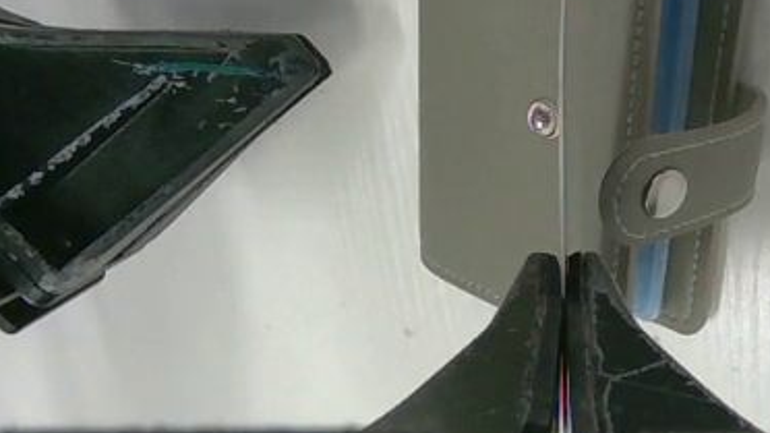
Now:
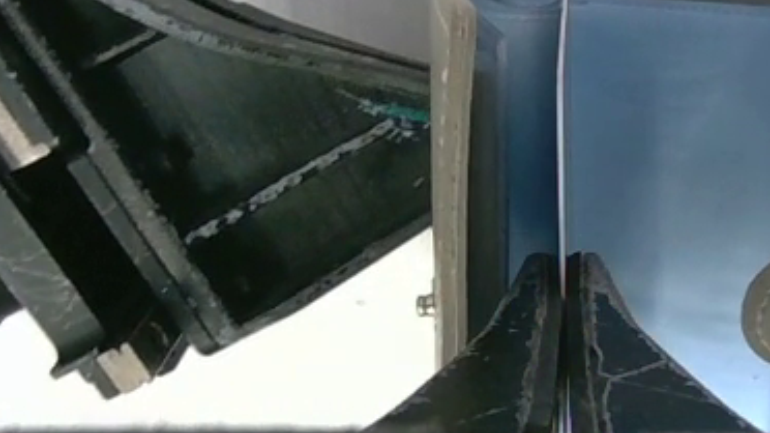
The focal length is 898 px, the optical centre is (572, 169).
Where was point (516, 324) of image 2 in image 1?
on the gripper
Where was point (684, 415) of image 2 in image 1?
on the gripper
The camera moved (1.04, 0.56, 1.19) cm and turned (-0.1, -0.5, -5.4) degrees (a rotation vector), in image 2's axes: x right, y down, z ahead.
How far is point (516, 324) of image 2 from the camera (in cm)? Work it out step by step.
Same point in image 1: it moves with the camera, so can't triangulate
Depth by eye ≈ 10.8 cm
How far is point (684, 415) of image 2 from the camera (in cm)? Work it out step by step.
Same point in image 1: it moves with the camera, so can't triangulate
Depth by eye ≈ 8.1 cm
